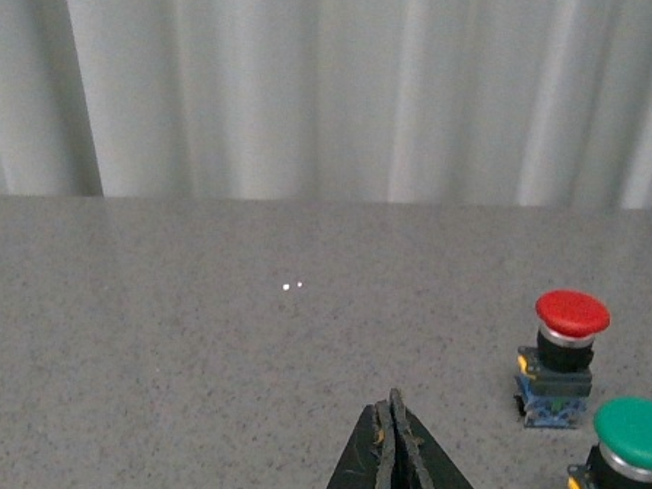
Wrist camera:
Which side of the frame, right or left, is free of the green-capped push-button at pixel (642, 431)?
left
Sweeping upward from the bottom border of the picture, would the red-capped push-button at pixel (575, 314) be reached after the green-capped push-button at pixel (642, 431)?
yes
